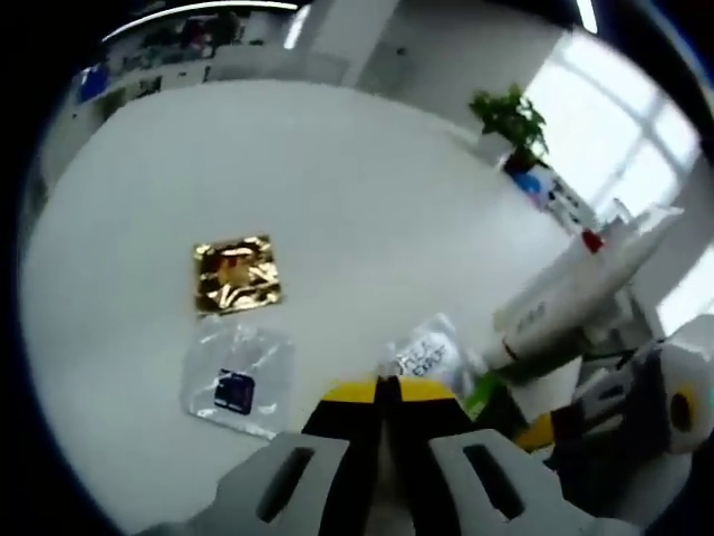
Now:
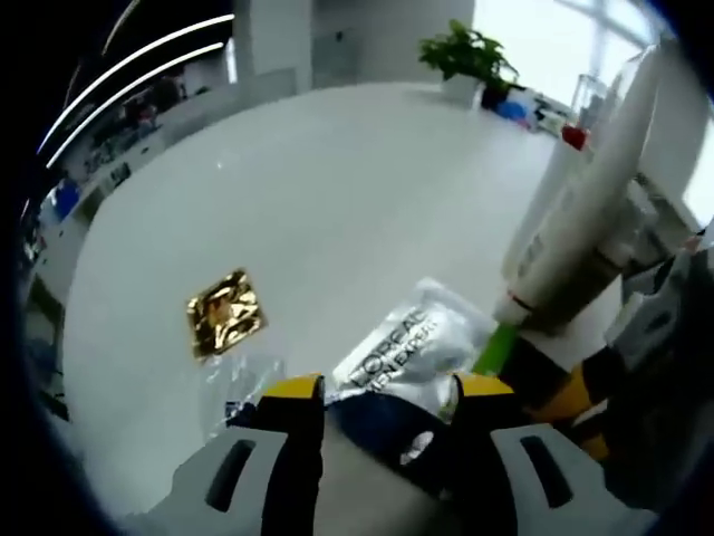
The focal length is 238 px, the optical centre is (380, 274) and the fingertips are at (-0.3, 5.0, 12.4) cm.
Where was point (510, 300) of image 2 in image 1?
[502, 348]
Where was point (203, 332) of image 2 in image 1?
[209, 285]
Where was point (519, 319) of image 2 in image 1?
[502, 365]
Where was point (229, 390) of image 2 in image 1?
[226, 356]
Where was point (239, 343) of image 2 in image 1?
[248, 311]
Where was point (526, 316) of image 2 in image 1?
[508, 363]
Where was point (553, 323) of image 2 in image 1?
[527, 375]
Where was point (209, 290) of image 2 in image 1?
[225, 244]
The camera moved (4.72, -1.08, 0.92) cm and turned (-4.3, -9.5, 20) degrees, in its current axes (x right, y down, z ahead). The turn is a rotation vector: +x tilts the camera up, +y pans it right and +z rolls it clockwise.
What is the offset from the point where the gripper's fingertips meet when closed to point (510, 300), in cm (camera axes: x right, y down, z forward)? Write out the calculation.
In image 1: (502, 348)
Lens distortion: too large to triangulate
Depth by eye: about 13.1 cm
Right of the camera: about 8.0 cm
Down from the camera: about 1.6 cm
Offset = (right, down, depth) - fingertips = (8.0, 1.6, 13.1) - (-0.3, 5.0, 12.4) = (8.3, -3.4, 0.7) cm
Between the fingers? no
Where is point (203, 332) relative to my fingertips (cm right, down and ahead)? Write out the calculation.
In image 1: (209, 285)
Lens distortion: too large to triangulate
Depth by eye: about 13.7 cm
Right of the camera: about -13.2 cm
Down from the camera: about 4.3 cm
Offset = (right, down, depth) - fingertips = (-13.2, 4.3, 13.7) - (-0.3, 5.0, 12.4) = (-12.9, -0.7, 1.3) cm
Between the fingers? no
